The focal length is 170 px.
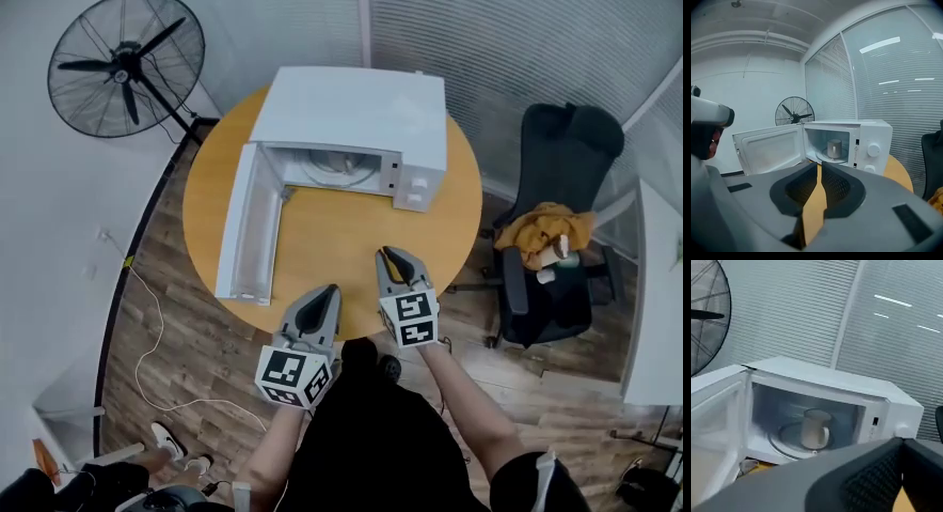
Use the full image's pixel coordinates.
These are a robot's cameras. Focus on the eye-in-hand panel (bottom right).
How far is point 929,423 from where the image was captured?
915mm

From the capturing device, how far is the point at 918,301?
0.795m

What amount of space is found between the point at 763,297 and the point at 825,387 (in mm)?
970

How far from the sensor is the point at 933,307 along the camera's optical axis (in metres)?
0.769

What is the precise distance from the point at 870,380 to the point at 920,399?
1.857 feet

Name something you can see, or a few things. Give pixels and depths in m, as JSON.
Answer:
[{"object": "cup", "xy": [814, 430], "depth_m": 0.486}]

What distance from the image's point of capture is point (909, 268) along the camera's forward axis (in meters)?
0.771

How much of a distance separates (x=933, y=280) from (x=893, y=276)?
26.8 cm

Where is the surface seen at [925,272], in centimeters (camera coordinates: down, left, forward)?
(-71.2, -60.8, 74.0)

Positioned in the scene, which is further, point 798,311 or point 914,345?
point 798,311

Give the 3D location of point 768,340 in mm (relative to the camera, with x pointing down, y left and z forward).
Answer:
(-275, 318, 1133)

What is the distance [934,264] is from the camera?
70.8 centimetres

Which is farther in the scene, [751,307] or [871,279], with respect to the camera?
[751,307]

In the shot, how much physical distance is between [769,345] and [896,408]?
96.1 cm

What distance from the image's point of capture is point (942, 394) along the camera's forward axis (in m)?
0.852

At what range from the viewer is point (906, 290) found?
805 mm

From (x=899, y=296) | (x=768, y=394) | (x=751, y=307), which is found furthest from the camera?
(x=751, y=307)

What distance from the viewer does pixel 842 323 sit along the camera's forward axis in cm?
96.0
